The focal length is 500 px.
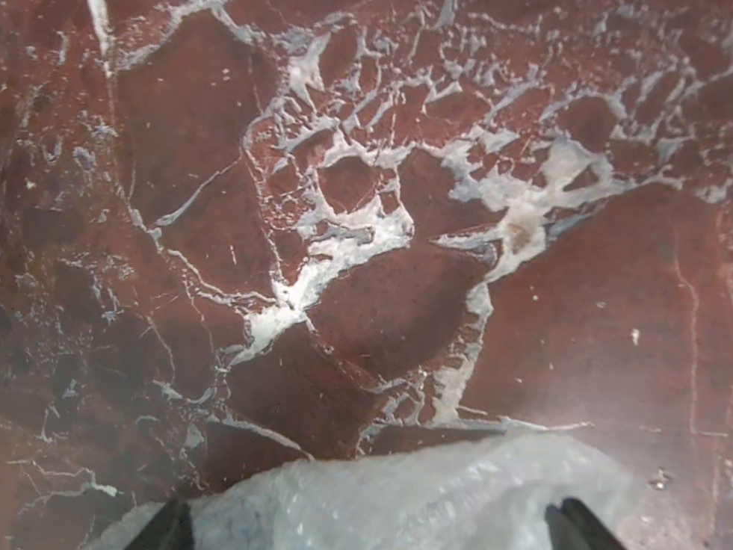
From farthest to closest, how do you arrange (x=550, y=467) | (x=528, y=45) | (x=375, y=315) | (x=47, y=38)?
(x=47, y=38)
(x=375, y=315)
(x=550, y=467)
(x=528, y=45)

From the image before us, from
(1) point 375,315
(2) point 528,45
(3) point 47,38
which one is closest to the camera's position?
(2) point 528,45

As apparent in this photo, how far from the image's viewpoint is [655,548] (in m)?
0.173

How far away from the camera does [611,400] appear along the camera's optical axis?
0.559 feet

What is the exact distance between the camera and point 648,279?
15.8 centimetres

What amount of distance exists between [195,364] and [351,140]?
131 mm

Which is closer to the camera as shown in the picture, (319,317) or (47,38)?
(319,317)

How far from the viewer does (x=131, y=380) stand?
10.74 inches

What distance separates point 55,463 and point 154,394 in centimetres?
10.5

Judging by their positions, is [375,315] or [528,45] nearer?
[528,45]

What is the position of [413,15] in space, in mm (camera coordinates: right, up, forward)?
(17, 86, 173)

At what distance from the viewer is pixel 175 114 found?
22.7cm

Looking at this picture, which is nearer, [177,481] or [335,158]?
[335,158]

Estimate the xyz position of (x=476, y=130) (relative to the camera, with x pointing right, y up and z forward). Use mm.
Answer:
(38, 47, 172)

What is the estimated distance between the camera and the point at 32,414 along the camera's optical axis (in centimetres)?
31.8

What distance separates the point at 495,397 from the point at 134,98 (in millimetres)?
204

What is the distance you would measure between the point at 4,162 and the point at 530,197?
0.955 feet

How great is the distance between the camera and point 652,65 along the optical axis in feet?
0.480

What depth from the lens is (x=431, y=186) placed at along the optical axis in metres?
0.183

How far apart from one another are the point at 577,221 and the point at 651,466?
79mm

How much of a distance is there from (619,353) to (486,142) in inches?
3.09

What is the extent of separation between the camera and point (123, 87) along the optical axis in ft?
0.780

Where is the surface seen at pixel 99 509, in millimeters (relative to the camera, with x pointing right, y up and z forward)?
(-156, -126, 304)
